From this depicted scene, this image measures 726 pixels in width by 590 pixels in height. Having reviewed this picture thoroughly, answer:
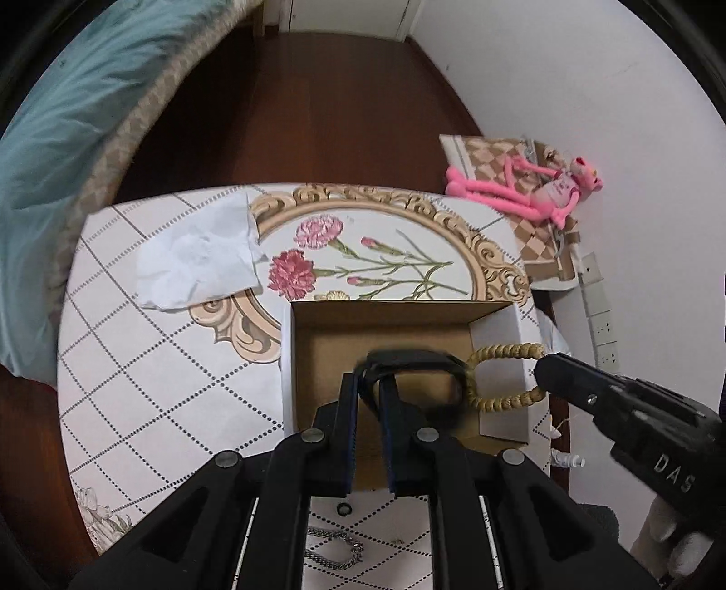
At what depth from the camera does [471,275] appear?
28.4 cm

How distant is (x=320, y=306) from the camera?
17.7 cm

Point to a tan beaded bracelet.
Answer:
(497, 377)

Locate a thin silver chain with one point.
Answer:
(334, 552)

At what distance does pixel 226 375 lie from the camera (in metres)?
0.21

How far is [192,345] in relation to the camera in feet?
0.67

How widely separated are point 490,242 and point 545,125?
0.77 m

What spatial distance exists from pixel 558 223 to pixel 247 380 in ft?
2.33

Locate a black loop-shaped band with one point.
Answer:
(415, 363)

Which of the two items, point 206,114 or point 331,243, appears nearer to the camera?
point 331,243

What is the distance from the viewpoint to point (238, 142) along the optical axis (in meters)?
0.79

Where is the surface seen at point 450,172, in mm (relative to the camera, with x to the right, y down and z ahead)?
(211, -335, 609)

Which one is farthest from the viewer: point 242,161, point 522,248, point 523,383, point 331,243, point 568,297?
point 242,161

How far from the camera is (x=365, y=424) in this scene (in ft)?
0.69

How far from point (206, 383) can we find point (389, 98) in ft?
4.44

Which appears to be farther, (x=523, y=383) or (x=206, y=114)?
(x=206, y=114)

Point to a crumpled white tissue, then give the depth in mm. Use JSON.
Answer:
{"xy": [200, 259], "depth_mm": 216}

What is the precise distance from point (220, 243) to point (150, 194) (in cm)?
79.0

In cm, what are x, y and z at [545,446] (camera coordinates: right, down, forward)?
(21.3, 16.3, 24.8)

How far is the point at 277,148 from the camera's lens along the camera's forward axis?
0.81m

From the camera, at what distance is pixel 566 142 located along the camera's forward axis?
57.9 centimetres
